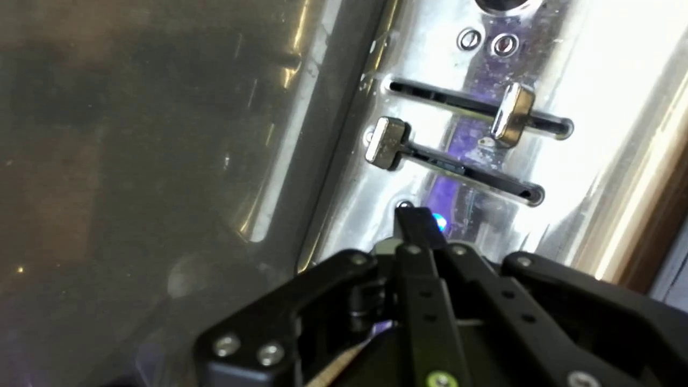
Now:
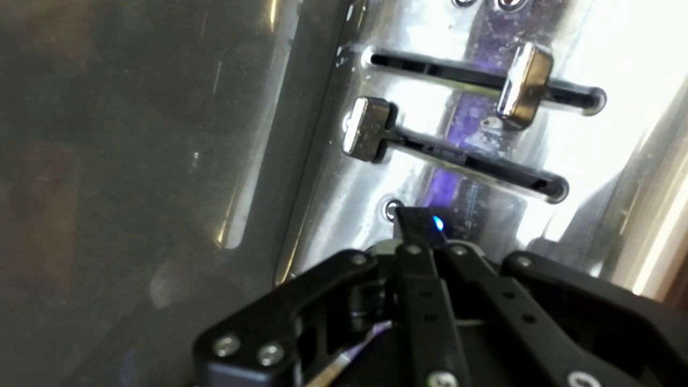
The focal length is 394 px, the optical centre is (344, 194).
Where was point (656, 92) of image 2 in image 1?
[610, 123]
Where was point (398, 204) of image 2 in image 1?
[408, 204]
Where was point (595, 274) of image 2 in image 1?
[564, 262]
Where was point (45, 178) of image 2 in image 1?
[119, 173]
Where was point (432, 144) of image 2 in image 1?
[438, 157]
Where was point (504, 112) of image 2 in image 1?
[496, 133]
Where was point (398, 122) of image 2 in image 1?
[410, 138]
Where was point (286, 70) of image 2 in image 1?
[314, 90]
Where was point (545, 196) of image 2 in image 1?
[526, 201]
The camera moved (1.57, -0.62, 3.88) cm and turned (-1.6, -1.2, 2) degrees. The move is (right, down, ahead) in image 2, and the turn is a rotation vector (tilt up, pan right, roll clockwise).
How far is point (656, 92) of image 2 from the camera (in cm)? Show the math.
Same point in image 1: (610, 123)
Lens distortion: small
Corrected for the turn = (610, 123) rotated by (1.6, 1.2, -2) degrees = (621, 101)
Disparity in x = 621 − 656 = -35 px
Pixels from centre = 621 − 344 = 277 px
Depth = (focal length × move right − pixels from centre × move ahead) / disparity = (394 × 1.57 − 277 × 3.88) / (-35) = (618.58 − 1074.76) / (-35) = -456.18 / (-35) = 13.0 cm
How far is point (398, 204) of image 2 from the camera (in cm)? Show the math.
Same point in image 1: (408, 204)
Lens distortion: small
Corrected for the turn = (408, 204) rotated by (1.6, 1.2, -2) degrees = (417, 191)
Disparity in x = 417 − 398 = 19 px
Pixels from centre = 417 − 344 = 73 px
Depth = (focal length × move right − pixels from centre × move ahead) / disparity = (394 × 1.57 − 73 × 3.88) / 19 = (618.58 − 283.24) / 19 = 335.34 / 19 = 17.6 cm
